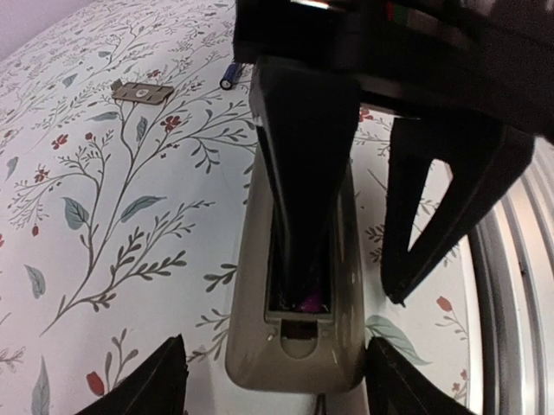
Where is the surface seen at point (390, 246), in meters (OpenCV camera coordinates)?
(0.048, 0.018, 0.114)

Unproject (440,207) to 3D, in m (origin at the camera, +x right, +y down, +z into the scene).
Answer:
(0.055, 0.001, 0.087)

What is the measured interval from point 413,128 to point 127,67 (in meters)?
0.272

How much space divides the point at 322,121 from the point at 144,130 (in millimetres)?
164

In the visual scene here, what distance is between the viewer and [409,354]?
0.102 m

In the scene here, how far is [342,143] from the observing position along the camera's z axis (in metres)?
0.063

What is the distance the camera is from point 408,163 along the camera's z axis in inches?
4.55

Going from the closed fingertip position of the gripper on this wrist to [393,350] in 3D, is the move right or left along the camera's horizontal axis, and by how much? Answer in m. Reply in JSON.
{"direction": "right", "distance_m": 0.037}

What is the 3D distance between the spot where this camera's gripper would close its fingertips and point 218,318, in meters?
0.031

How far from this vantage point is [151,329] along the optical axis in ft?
0.356

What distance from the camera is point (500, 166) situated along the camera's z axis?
0.068 m

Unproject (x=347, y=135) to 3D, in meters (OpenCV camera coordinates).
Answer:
(0.016, -0.015, 0.062)

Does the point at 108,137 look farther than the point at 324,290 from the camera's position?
Yes

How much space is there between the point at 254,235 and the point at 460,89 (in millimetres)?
87

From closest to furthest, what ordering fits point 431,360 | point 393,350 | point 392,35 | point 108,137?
point 392,35 → point 393,350 → point 431,360 → point 108,137

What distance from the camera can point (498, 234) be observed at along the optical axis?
0.136 metres

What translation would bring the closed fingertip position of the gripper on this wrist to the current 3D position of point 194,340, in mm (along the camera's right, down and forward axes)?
(-32, 3, 13)

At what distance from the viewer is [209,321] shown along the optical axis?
112 millimetres

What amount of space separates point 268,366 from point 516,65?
116 mm

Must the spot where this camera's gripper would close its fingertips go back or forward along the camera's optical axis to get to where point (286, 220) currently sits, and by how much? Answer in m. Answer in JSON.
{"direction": "back", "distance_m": 0.018}

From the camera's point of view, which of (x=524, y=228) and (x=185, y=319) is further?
(x=524, y=228)

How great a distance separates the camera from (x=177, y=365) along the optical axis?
8.4cm

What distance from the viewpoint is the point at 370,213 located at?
14.4 cm

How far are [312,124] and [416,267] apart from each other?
68 mm

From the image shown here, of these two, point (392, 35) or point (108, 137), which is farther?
point (108, 137)

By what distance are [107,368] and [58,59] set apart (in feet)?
1.341

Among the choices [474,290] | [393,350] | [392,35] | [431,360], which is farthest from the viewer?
[474,290]
